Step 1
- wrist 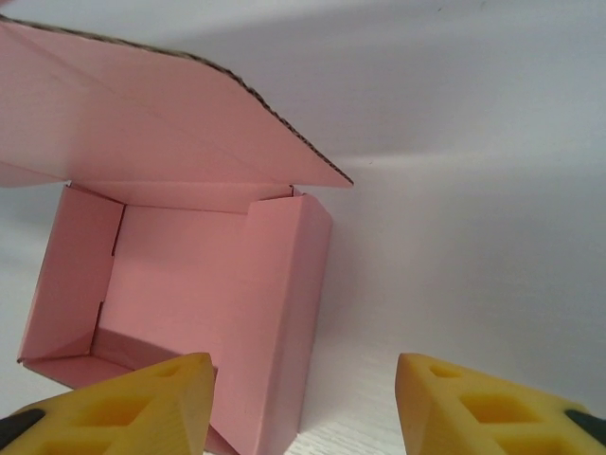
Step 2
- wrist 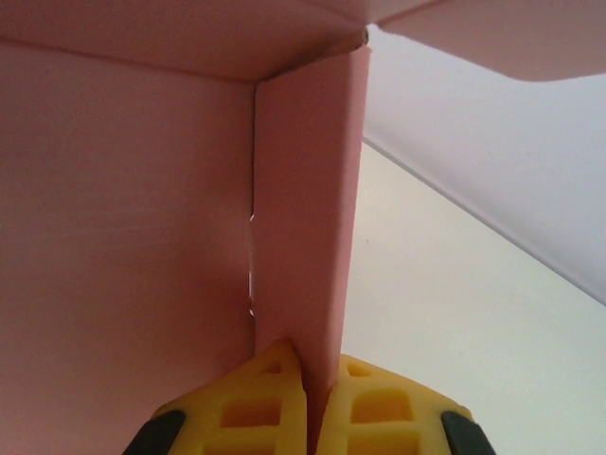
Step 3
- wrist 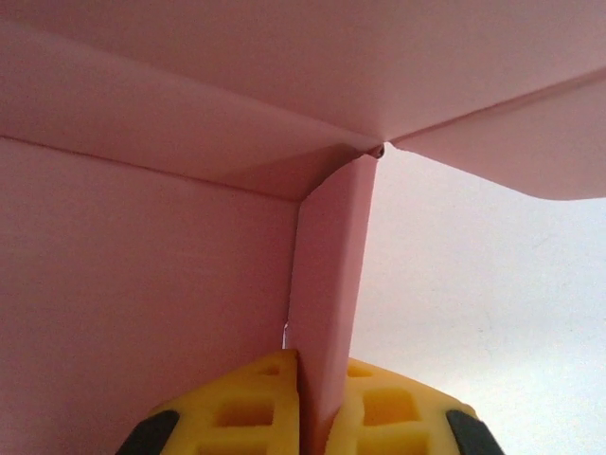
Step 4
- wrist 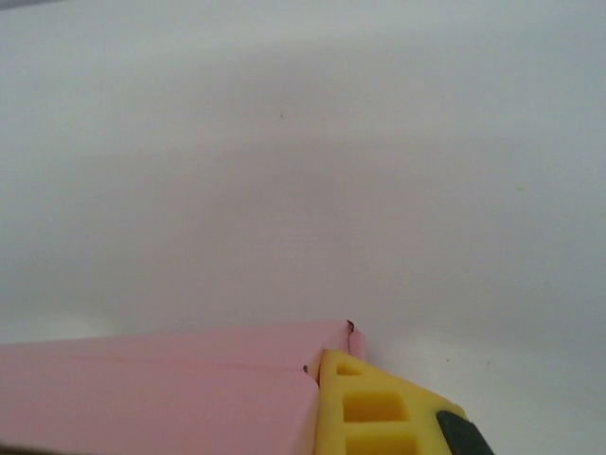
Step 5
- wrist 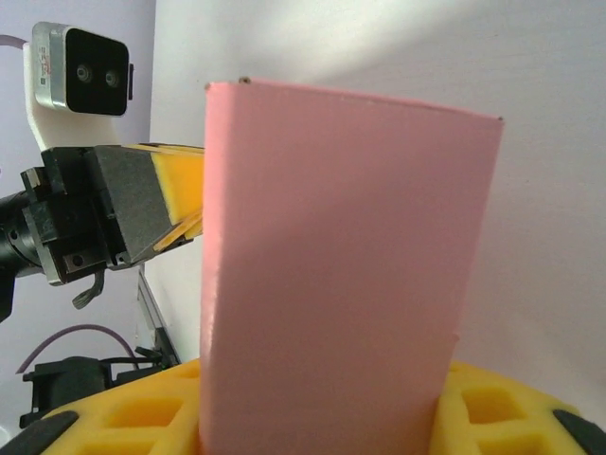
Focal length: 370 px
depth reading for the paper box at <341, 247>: 2 inches.
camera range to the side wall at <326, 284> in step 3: 3 inches.
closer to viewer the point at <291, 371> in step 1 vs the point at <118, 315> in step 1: The point at <291, 371> in step 1.
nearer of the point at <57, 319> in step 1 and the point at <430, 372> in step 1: The point at <430, 372> in step 1.
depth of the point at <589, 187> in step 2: 19 inches.
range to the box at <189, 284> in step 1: 8 inches.
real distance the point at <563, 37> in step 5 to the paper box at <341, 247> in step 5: 4 inches.
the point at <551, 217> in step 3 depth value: 7 inches.
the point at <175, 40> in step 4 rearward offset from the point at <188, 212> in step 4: 3 inches.
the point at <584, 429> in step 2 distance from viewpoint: 16 inches.
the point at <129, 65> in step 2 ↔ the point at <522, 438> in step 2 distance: 18 inches.
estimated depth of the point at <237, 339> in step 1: 6 inches.
